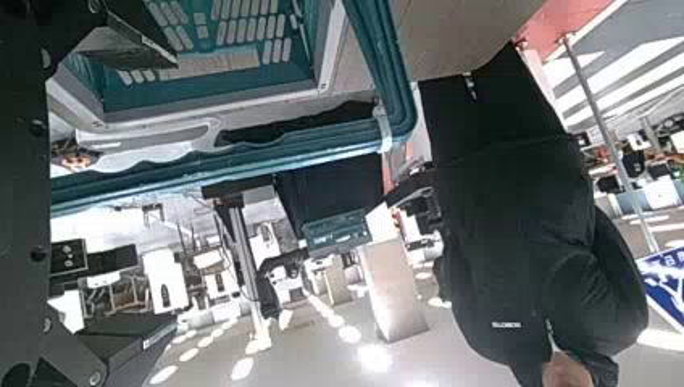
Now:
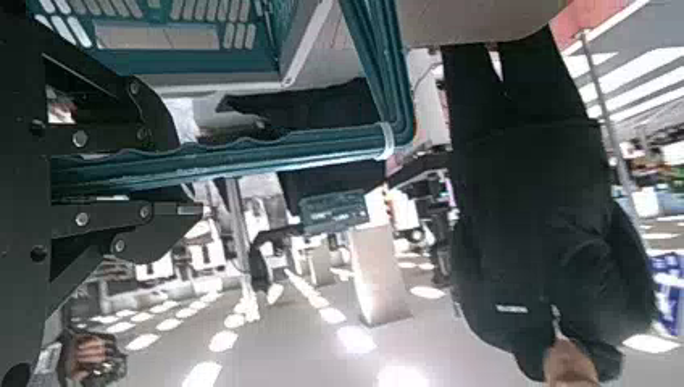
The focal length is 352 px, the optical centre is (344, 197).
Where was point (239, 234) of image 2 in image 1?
[245, 262]
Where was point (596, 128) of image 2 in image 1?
[573, 141]
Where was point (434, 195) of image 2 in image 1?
[433, 210]
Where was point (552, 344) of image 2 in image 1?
[549, 358]
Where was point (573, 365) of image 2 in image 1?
[569, 378]
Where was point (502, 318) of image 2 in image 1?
[498, 334]
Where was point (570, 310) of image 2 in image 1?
[562, 323]
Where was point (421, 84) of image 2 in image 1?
hidden
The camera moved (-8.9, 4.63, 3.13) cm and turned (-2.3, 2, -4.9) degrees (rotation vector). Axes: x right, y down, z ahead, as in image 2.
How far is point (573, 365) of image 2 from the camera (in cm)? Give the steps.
In image 1: (569, 378)
Lens distortion: small
Without the rotation = (569, 378) rotated by (2.3, -2, 4.9) degrees = (533, 374)
Parallax in x = 533 − 573 = -40 px
Pixels from centre = 533 − 344 = 189 px
Depth = (focal length × move right − pixels from centre × move ahead) ÷ parallax = (352 × (-8.9) − 189 × 3.13) ÷ (-40) = (-3132.8 − 591.57) ÷ (-40) = -3724.37 ÷ (-40) = 93.1 cm
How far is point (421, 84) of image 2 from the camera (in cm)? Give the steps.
In image 1: hidden, so can't triangulate
Depth ≈ 195.1 cm
